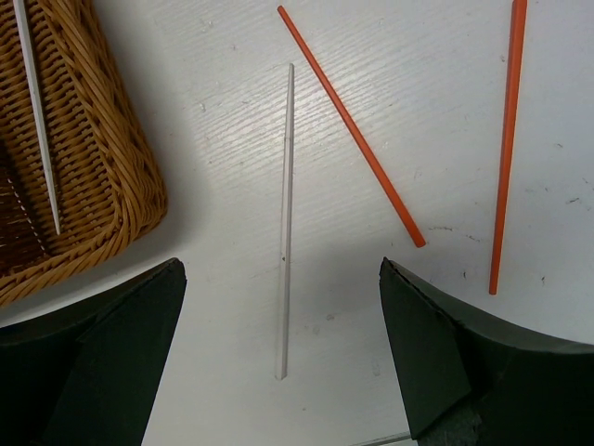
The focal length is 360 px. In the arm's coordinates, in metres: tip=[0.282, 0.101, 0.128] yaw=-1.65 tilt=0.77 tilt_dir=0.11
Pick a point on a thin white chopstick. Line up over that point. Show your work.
Thin white chopstick: at (290, 129)
Spot straight below the gripper: (318, 230)
Offset right in the image ≈ -0.021 m
Offset up in the image ≈ 0.071 m
Image right, in the arm's axes = (cos(yaw), sin(yaw)) = (cos(-1.65), sin(-1.65)) = (-0.079, -0.997)
Image up, in the arm's axes = (-sin(yaw), cos(yaw)) = (0.997, -0.079)
Move = offset right × image right + offset up × image up = -0.021 × (-0.079, -0.997) + 0.071 × (0.997, -0.079) = (0.072, 0.015) m
Goal = tip + move = (0.282, 0.101) + (0.072, 0.015) = (0.354, 0.116) m
Length of the move = √(0.072² + 0.015²) = 0.074 m
Lined up to begin with (within 0.02 m)? 0.074 ≥ 0.02, so no
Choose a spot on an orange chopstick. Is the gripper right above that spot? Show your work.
Orange chopstick: at (396, 202)
Spot straight below the gripper: (318, 230)
Offset right in the image ≈ 0.053 m
Offset up in the image ≈ 0.021 m
Image right, in the arm's axes = (cos(yaw), sin(yaw)) = (cos(-1.65), sin(-1.65)) = (-0.079, -0.997)
Image up, in the arm's axes = (-sin(yaw), cos(yaw)) = (0.997, -0.079)
Move = offset right × image right + offset up × image up = 0.053 × (-0.079, -0.997) + 0.021 × (0.997, -0.079) = (0.017, -0.054) m
Goal = tip + move = (0.282, 0.101) + (0.017, -0.054) = (0.299, 0.047) m
Length of the move = √(0.017² + (-0.054)²) = 0.057 m
Lined up (within 0.02 m)? 0.057 ≥ 0.02, so no
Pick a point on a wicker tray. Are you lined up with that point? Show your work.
Wicker tray: at (121, 186)
Spot straight below the gripper: (318, 230)
Offset right in the image ≈ -0.112 m
Offset up in the image ≈ 0.031 m
Image right, in the arm's axes = (cos(yaw), sin(yaw)) = (cos(-1.65), sin(-1.65)) = (-0.079, -0.997)
Image up, in the arm's axes = (-sin(yaw), cos(yaw)) = (0.997, -0.079)
Move = offset right × image right + offset up × image up = -0.112 × (-0.079, -0.997) + 0.031 × (0.997, -0.079) = (0.040, 0.109) m
Goal = tip + move = (0.282, 0.101) + (0.040, 0.109) = (0.322, 0.210) m
Length of the move = √(0.040² + 0.109²) = 0.116 m
Lined up (within 0.02 m)? 0.116 ≥ 0.02, so no
